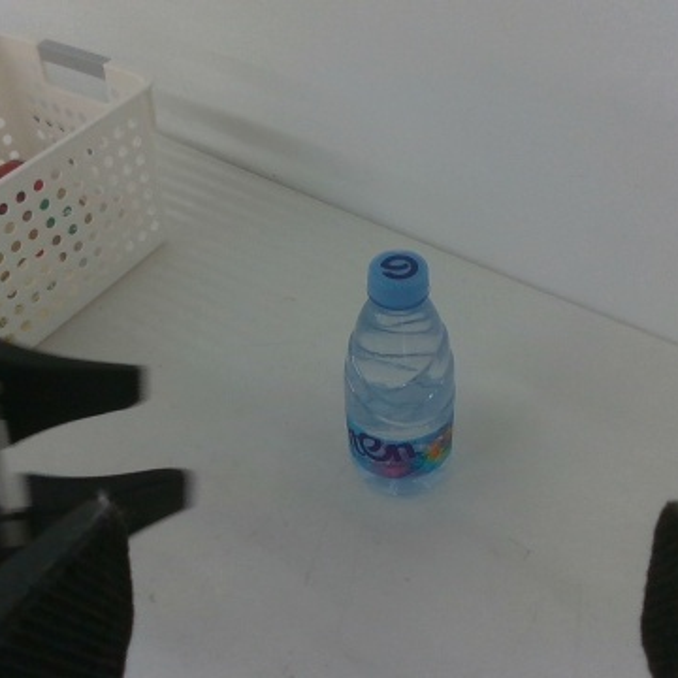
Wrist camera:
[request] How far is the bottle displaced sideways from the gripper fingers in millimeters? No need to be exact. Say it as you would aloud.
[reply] Right twenty-five millimetres.
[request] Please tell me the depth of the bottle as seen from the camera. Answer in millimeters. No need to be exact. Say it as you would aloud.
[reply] Four hundred fifty-eight millimetres.
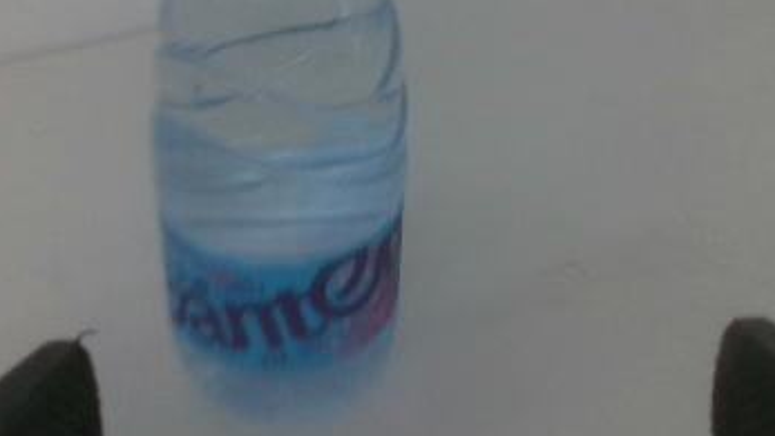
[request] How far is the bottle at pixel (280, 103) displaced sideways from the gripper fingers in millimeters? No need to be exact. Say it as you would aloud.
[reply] Left twenty-five millimetres.
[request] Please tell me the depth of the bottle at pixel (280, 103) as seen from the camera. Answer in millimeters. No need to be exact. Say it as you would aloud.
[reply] Two hundred thirty-one millimetres.
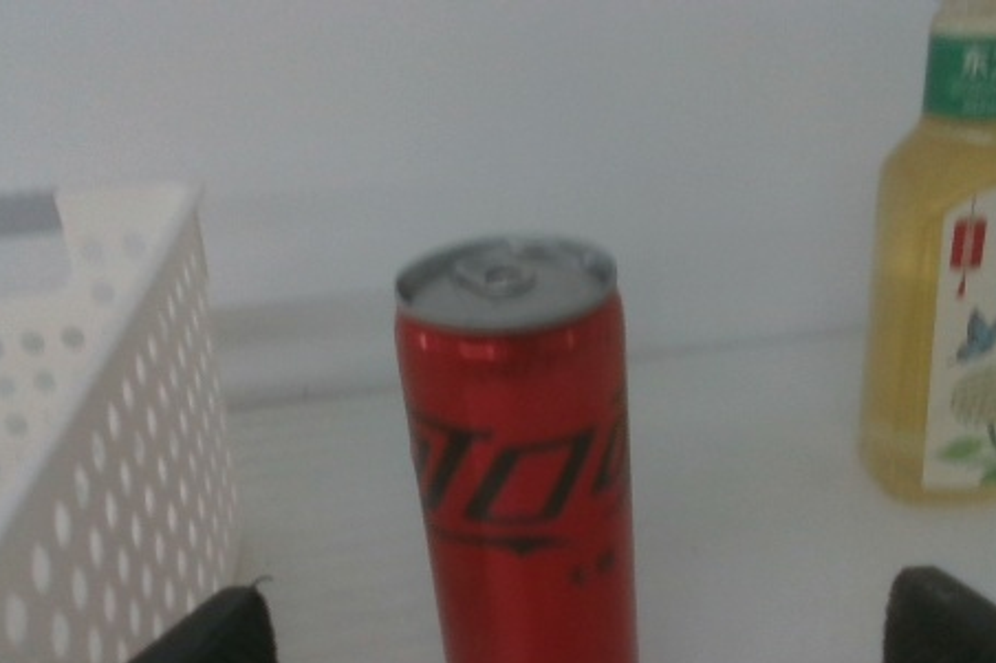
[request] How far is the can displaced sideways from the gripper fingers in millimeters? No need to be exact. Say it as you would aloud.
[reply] Left eleven millimetres.
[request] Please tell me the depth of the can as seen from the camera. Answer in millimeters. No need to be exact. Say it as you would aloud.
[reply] Two hundred thirty-two millimetres.
